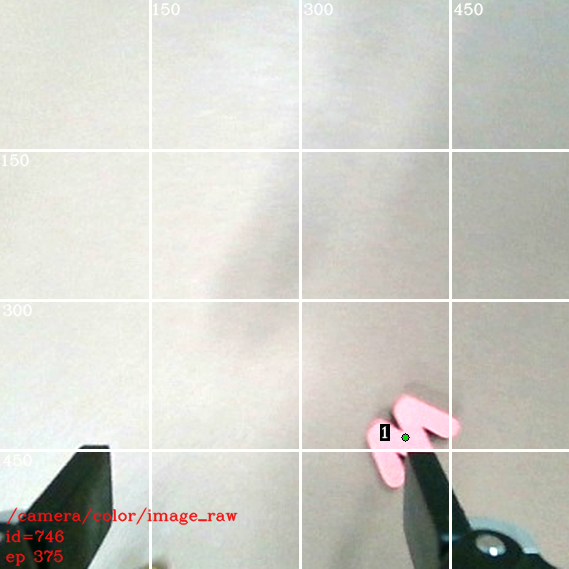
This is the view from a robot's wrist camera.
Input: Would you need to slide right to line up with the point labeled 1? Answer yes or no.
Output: yes
